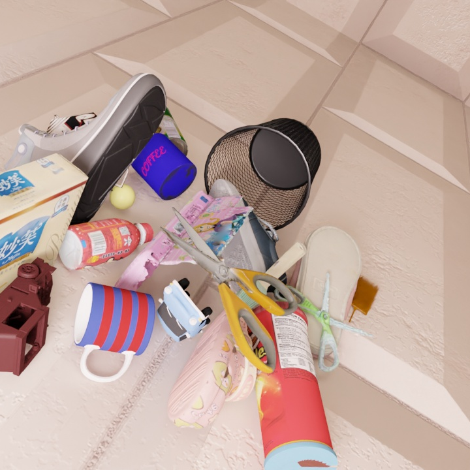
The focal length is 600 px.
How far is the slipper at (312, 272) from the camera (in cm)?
95.8
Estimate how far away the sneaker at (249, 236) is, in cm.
95.6
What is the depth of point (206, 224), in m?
0.81
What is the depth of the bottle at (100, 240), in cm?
82.6
